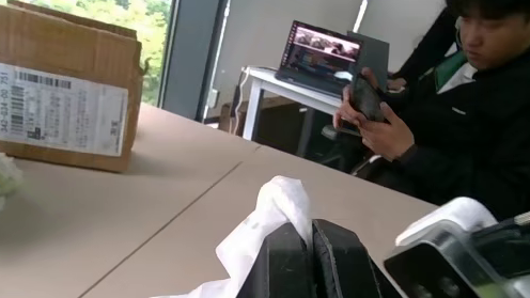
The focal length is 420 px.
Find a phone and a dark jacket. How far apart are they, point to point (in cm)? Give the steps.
Phone: at (365, 98), depth ≈ 79.1 cm
Dark jacket: at (500, 107), depth ≈ 83.9 cm
Offset in the image plane ≈ 28.4 cm
Depth offset = 83.9 - 79.1 = 4.8 cm
Distance = √(offset in the image plane² + depth offset²) = √(28.4² + 4.8²) = 28.8 cm
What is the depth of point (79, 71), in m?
0.376
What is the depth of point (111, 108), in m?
0.398
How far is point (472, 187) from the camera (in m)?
0.821
